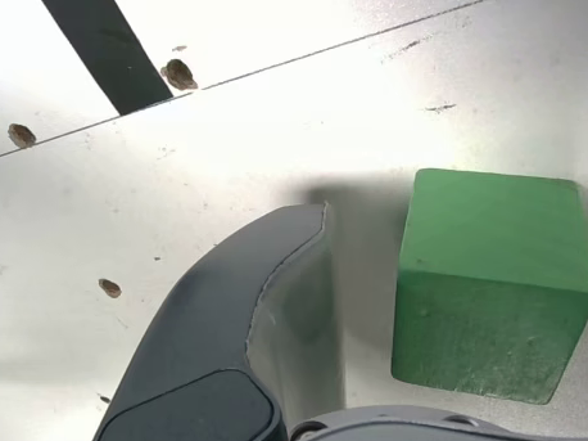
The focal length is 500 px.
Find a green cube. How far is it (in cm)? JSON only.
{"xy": [498, 287], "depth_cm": 10.1}
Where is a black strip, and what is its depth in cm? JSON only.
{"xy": [81, 4], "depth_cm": 12.4}
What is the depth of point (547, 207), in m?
0.12
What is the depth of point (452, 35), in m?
0.11
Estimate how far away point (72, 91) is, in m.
0.14
